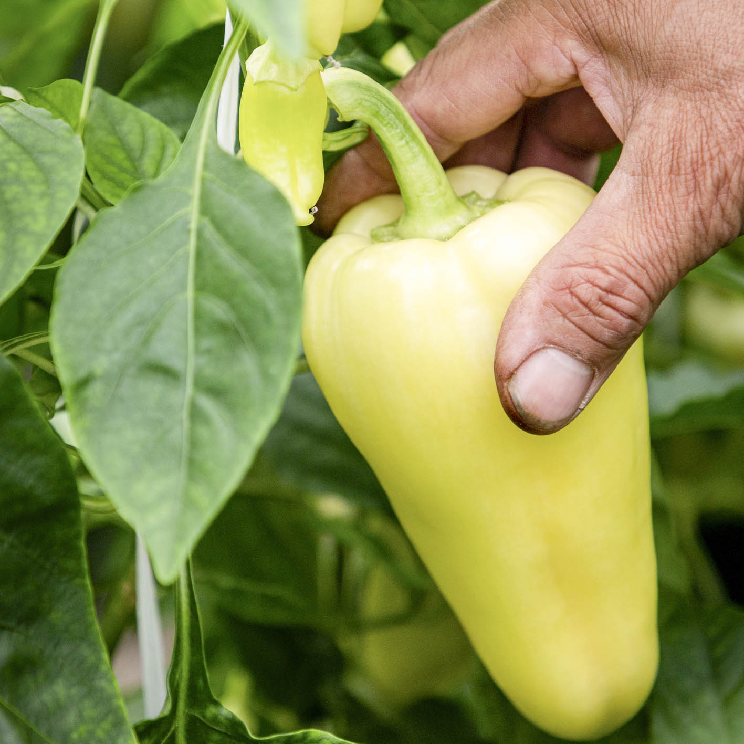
- For my lab report, what is the width of the large green leaf @ column 181, row 337?
1: 1.8 inches 2: 4.1 inches 3: 2.8 inches
- 1
- For my lab report, what is the width of the pepper stem @ column 402, row 157?
1: 0.4 inches 2: 0.8 inches
- 1
- Any idea how far the pepper stem @ column 402, row 157 is from the large green leaf @ column 181, row 337?
1: 3.4 inches 2: 6.2 inches 3: 1.8 inches 4: 1.0 inches
- 1
- How long does the large green leaf @ column 181, row 337 measure from end to end?
1: 3.9 inches 2: 8.4 inches 3: 17.8 inches
- 1
